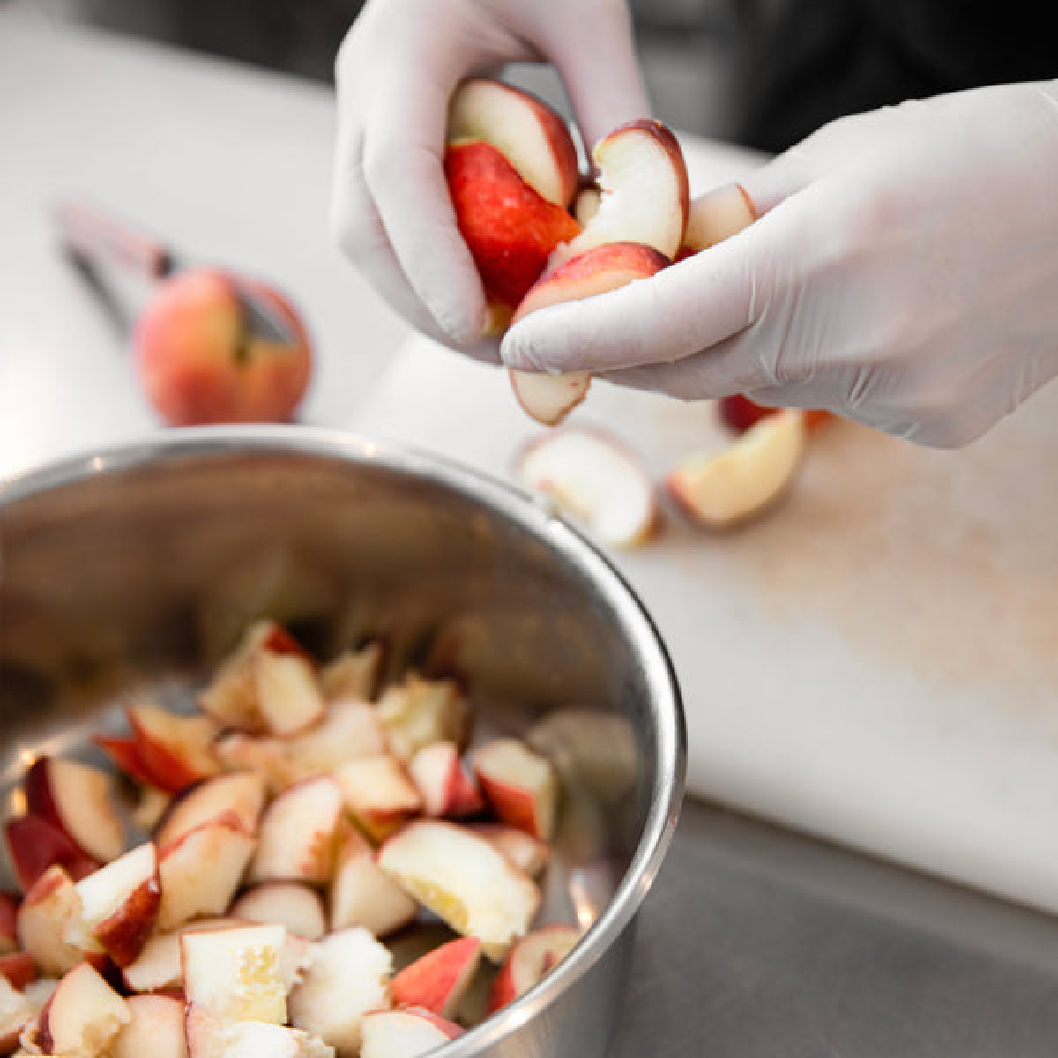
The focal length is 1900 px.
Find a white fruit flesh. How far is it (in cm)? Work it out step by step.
Location: (462, 882)
Edges: (395, 834), (528, 928)
Span in pixels = √((528 − 395)² + (928 − 834)²) = 163 px
Physical span ≈ 4.7 cm
Depth = focal length × physical span ÷ span in pixels = 1900 × 4.7 ÷ 163 = 54.8 cm
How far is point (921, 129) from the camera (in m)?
0.539
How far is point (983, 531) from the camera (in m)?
0.672
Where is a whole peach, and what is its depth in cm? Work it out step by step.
Location: (217, 353)
Edges: (138, 320), (304, 390)
Span in pixels = √((304 − 138)² + (390 − 320)²) = 180 px
Physical span ≈ 6.7 cm
Depth = focal length × physical span ÷ span in pixels = 1900 × 6.7 ÷ 180 = 70.7 cm
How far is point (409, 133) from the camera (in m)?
0.558
